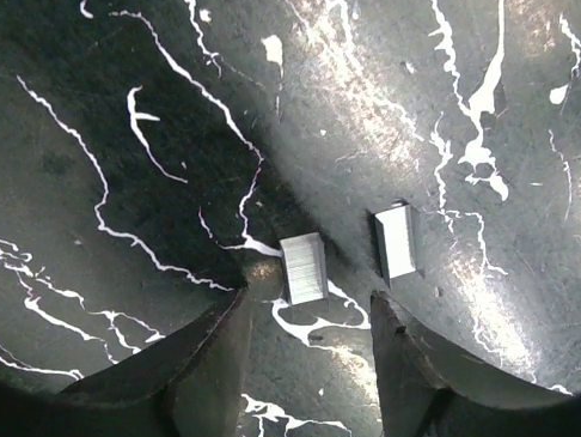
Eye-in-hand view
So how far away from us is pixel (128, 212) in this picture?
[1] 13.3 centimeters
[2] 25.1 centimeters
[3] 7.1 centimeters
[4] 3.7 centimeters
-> 1
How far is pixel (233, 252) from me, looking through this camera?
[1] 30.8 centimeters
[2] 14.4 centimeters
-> 2
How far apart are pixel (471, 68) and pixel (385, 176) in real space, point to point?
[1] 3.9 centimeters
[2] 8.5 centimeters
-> 1
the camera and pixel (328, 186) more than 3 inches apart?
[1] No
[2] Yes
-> 2
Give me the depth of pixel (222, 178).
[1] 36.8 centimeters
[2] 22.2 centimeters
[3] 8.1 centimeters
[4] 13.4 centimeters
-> 4
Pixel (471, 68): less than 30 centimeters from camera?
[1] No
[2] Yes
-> 2
